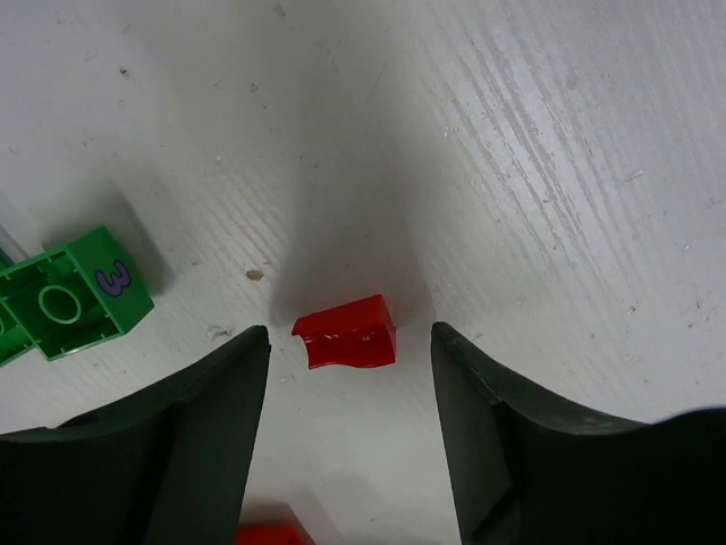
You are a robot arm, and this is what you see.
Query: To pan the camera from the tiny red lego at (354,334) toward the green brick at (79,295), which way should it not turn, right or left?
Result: right
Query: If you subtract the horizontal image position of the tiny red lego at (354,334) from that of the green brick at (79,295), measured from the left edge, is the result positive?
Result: no
